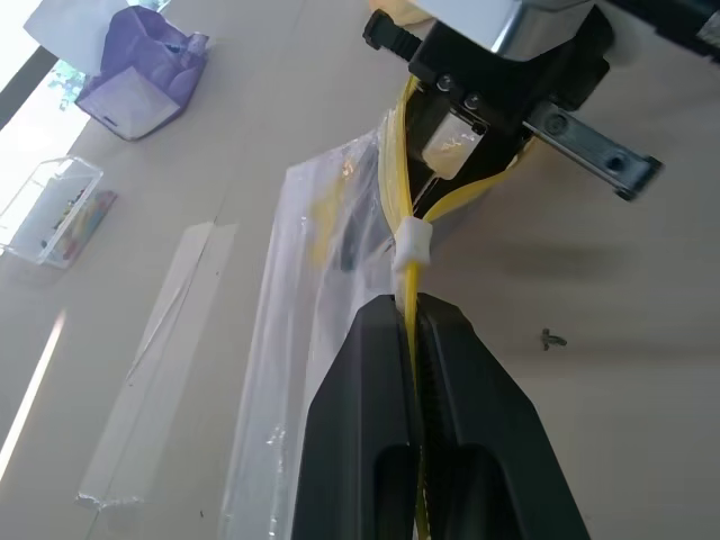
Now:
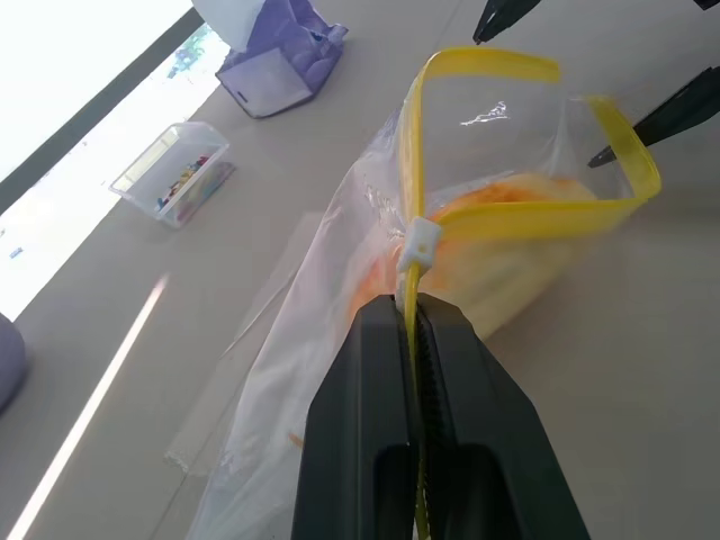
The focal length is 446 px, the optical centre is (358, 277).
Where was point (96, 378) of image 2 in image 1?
[0, 441]
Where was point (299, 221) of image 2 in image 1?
[181, 235]
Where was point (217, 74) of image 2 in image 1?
[77, 103]
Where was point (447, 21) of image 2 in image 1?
[297, 15]
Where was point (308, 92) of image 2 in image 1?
[176, 106]
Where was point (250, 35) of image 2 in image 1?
[102, 58]
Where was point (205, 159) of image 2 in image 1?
[83, 191]
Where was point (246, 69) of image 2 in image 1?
[107, 92]
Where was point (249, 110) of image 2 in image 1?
[121, 134]
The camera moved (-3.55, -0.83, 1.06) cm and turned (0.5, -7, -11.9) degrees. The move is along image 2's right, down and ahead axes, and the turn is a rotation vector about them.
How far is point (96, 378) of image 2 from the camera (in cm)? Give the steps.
In image 1: (0, 441)
Lens distortion: small
With the camera's turn undone = (0, 441) rotated by (-0.5, 7, 11.9) degrees = (58, 365)
Shift in x = 58 − 96 = -38 px
Pixels from centre = 58 − 358 = -300 px
Depth = (focal length × move right − pixels from centre × move ahead) / shift = (446 × (-3.55) − (-300) × 1.06) / (-38) = (-1583.3 − (-318)) / (-38) = -1265.3 / (-38) = 33.3 cm
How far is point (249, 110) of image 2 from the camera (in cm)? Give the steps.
In image 1: (121, 134)
Lens distortion: small
With the camera's turn undone = (121, 134) rotated by (-0.5, 7, 11.9) degrees = (219, 107)
Shift in x = 219 − 249 = -30 px
Pixels from centre = 219 − 358 = -139 px
Depth = (focal length × move right − pixels from centre × move ahead) / shift = (446 × (-3.55) − (-139) × 1.06) / (-30) = (-1583.3 − (-147.34)) / (-30) = -1435.96 / (-30) = 47.9 cm
